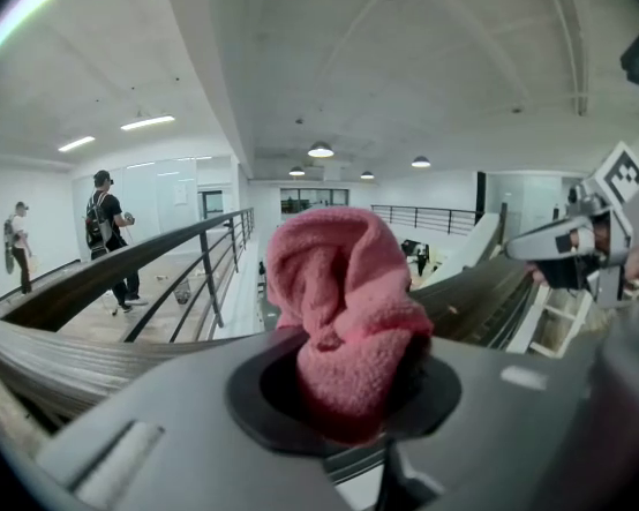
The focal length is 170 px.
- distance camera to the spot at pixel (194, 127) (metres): 3.197
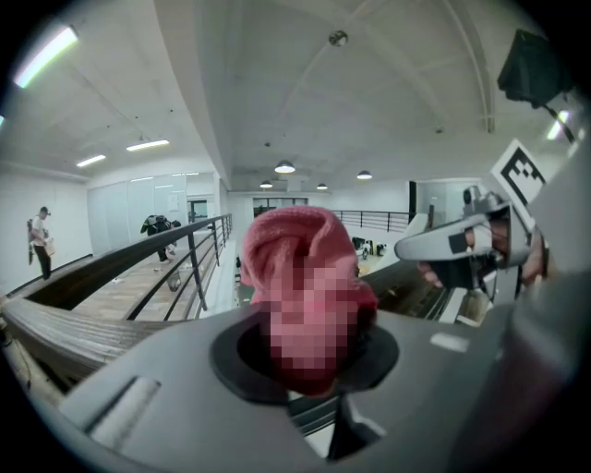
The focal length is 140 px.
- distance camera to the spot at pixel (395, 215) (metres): 4.833
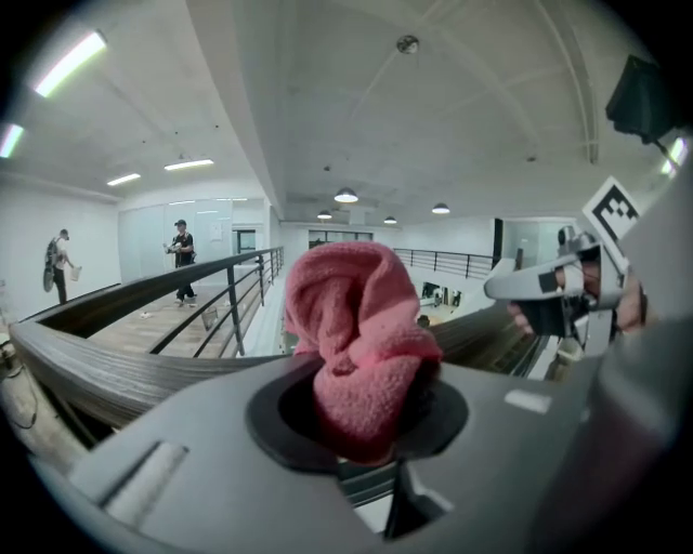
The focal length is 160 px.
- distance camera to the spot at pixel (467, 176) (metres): 4.027
